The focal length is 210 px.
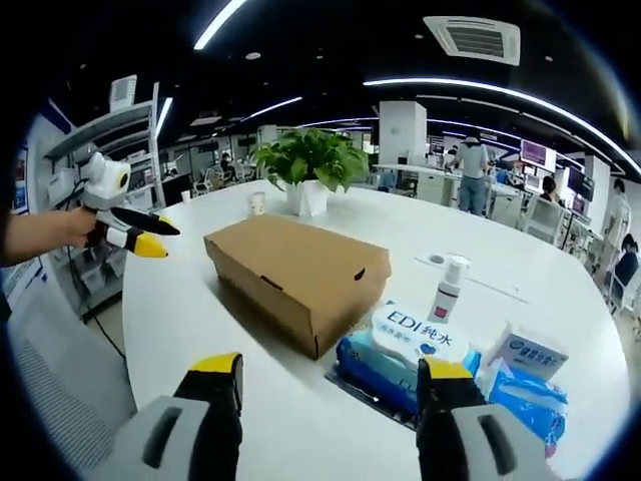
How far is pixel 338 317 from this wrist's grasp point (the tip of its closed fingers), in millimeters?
97

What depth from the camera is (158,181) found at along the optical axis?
139.2cm

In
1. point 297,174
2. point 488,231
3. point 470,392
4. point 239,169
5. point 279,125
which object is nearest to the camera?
point 470,392

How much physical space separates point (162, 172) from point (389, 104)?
21.857 feet

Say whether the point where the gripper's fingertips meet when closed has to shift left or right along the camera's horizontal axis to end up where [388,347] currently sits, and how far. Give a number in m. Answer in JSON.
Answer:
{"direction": "right", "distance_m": 0.041}

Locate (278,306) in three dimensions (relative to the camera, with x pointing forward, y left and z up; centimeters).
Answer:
(22.9, 5.7, -5.2)

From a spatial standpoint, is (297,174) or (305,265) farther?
(297,174)

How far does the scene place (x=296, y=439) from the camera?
0.484 feet

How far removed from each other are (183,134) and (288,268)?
704.9 cm

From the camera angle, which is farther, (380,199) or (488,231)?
(380,199)

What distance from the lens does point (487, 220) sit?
2.395 feet

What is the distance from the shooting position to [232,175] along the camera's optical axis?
4986 mm

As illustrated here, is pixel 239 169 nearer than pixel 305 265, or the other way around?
pixel 305 265

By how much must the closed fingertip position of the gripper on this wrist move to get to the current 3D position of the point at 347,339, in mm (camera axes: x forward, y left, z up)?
(77, -6, -26)

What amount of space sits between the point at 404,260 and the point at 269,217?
0.301 metres

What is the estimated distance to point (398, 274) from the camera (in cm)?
39.8

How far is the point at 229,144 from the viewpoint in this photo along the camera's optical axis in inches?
214.01

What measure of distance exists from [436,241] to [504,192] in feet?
8.673

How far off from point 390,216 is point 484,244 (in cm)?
33.7

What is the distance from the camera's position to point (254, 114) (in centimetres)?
484.9

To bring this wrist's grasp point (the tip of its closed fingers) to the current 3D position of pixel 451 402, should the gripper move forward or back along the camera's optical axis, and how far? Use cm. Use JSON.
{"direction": "back", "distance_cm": 6.8}

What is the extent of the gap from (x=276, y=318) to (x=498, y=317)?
0.356 metres

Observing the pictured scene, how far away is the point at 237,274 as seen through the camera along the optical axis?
0.932ft

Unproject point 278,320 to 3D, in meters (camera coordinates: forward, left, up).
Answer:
(0.250, 0.063, -0.075)

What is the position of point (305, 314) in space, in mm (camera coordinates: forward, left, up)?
(196, 23, -52)

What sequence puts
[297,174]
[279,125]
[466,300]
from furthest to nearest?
1. [279,125]
2. [297,174]
3. [466,300]

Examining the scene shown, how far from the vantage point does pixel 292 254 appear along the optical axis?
0.280m
